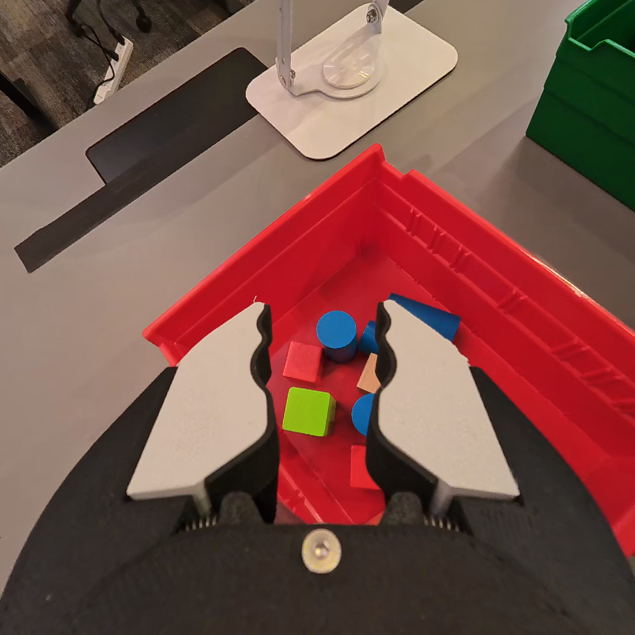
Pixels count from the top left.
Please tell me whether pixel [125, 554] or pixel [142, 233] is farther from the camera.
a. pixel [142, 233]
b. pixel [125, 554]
a.
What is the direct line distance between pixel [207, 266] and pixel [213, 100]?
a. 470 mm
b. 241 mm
b.
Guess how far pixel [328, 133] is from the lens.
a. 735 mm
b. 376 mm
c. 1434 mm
b.
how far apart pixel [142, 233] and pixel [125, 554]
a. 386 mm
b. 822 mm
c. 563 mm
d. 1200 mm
a.
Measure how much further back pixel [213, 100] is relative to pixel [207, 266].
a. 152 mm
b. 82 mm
b.
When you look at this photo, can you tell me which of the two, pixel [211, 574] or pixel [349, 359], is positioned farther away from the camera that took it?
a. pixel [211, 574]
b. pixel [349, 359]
b.
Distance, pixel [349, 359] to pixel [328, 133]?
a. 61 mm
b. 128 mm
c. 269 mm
c.
